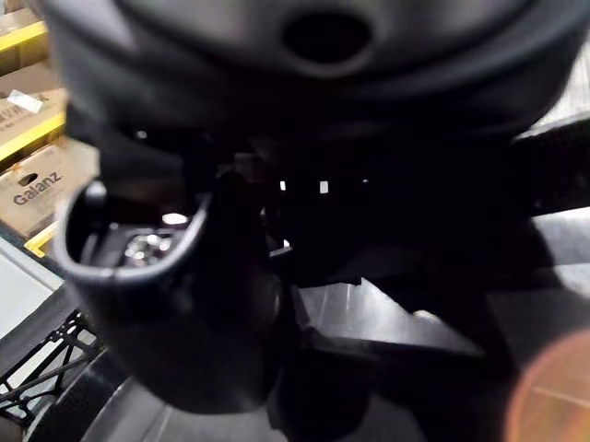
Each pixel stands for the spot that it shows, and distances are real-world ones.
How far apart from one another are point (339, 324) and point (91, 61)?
0.277 feet

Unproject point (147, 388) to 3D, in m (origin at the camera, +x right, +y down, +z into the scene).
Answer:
(-0.034, 0.036, 0.061)

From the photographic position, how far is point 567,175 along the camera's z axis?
0.064 meters

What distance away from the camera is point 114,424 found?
17.0cm

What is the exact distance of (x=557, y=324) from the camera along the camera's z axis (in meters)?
0.064

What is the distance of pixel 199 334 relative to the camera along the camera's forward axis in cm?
5.6

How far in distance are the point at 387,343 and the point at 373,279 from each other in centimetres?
2.0

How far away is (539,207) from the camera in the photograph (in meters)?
0.067

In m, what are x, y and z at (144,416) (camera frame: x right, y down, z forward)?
(-0.089, 0.109, 0.159)

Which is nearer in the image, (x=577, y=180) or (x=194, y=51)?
(x=194, y=51)

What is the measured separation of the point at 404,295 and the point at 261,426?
61 mm

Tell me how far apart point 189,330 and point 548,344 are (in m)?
0.078

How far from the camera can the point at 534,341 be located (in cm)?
6.4

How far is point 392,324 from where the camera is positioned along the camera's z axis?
80 millimetres

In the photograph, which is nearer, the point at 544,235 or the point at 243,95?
the point at 243,95

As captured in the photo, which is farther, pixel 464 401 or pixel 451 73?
pixel 464 401

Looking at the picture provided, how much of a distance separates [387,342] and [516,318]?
3.2 cm

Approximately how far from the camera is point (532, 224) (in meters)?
0.072

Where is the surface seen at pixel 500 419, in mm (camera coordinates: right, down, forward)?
(42, 41, 59)

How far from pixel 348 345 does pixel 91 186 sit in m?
0.075

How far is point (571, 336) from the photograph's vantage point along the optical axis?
6.2 cm
